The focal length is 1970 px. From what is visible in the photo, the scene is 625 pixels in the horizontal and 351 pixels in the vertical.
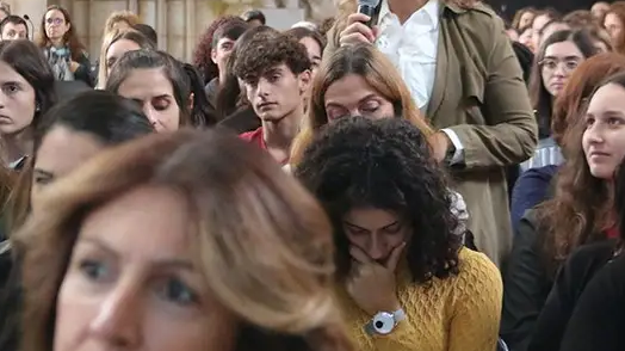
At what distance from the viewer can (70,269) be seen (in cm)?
201

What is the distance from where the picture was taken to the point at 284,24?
72.8 ft

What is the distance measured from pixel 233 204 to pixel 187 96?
444 centimetres

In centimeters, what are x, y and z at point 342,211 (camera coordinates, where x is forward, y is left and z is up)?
(395, -6, -7)

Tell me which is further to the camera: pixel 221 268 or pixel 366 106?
pixel 366 106

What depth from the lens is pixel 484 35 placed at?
533 centimetres

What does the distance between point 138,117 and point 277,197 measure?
2078 millimetres

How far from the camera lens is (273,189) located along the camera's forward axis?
6.63 ft

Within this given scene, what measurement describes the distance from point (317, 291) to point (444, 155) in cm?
284

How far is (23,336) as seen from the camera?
6.88 ft

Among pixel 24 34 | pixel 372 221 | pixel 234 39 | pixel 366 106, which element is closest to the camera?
pixel 372 221

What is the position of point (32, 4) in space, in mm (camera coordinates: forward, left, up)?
(16622, 2374, 1453)

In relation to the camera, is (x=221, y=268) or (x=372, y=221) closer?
(x=221, y=268)

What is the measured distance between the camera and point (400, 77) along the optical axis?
4.90 meters

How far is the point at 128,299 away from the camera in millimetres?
1938

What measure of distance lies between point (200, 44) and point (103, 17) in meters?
11.5

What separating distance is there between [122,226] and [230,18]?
678 centimetres

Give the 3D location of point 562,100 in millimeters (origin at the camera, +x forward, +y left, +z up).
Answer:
(5943, -749, 224)

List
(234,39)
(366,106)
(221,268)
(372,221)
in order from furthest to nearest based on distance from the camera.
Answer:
(234,39) → (366,106) → (372,221) → (221,268)

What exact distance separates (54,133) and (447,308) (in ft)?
2.89

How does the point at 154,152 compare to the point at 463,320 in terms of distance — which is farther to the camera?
the point at 463,320

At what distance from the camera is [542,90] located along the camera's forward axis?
8.20 m

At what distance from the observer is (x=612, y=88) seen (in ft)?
16.3
